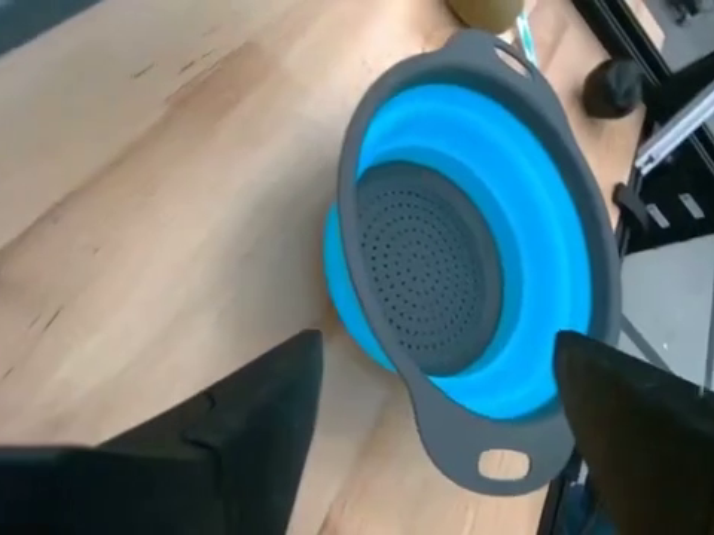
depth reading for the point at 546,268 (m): 0.310
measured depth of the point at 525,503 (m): 0.318
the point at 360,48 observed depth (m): 0.330
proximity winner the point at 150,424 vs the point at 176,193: point at 150,424
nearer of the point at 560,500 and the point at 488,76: point at 488,76
